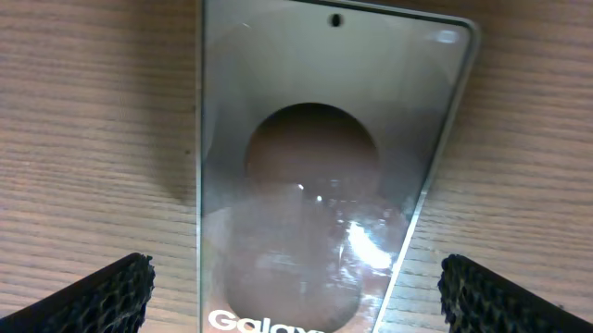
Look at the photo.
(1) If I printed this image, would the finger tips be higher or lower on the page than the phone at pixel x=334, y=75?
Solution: Lower.
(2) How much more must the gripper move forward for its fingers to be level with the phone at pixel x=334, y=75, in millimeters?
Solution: Approx. 22 mm.
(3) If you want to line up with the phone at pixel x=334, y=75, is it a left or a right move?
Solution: Right.
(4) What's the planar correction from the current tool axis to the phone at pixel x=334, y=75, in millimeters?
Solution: 12 mm to the right and 57 mm up.
